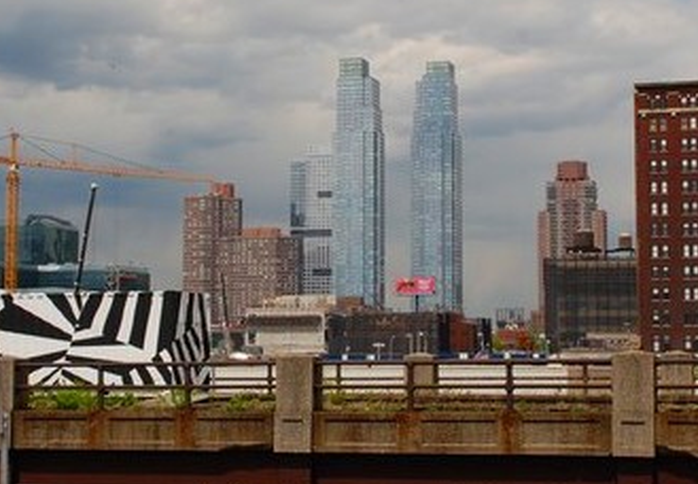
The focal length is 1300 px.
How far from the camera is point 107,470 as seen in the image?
75.3ft

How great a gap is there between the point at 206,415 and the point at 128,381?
60.4 feet

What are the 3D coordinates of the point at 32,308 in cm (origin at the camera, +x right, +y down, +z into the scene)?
(-995, 211, 4079)

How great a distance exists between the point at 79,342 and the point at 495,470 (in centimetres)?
2231

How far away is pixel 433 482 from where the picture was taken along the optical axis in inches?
844

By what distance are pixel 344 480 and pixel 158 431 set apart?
3408 mm

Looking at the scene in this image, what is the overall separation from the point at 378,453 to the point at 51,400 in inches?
282

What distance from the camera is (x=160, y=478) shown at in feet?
74.2

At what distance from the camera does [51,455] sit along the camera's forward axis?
23063 mm

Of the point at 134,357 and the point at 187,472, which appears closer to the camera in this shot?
the point at 187,472

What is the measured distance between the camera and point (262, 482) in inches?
866

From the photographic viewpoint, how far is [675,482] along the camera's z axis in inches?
803

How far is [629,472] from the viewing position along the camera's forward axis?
66.8 feet

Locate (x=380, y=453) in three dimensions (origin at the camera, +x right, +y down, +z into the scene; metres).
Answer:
(0.53, 3.49, 21.48)

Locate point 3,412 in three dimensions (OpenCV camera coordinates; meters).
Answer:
(-6.04, 2.98, 22.66)

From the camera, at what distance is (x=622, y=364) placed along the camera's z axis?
791 inches

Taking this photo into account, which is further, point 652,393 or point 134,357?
point 134,357

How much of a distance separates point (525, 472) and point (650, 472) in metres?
2.00

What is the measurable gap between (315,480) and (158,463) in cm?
293

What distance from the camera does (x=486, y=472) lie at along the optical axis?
21.2 metres
